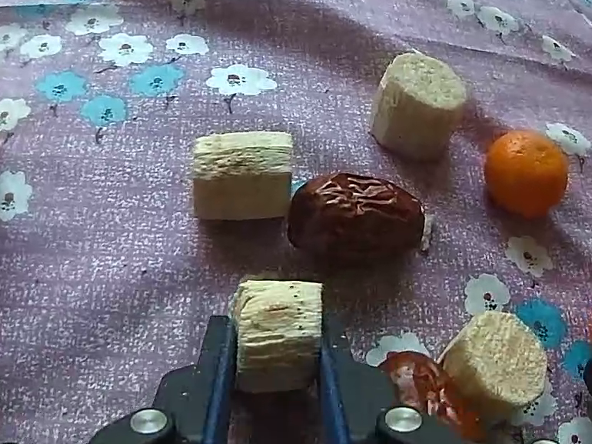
The real width of the pale cut chunk located at <277, 338> is roughly twenty millimetres.
Judging from the image, the pale cut chunk located at <277, 338> is about twenty-nine millimetres long.
The camera sees the pale cut chunk located at <277, 338> at a depth of one hundred eight millimetres.
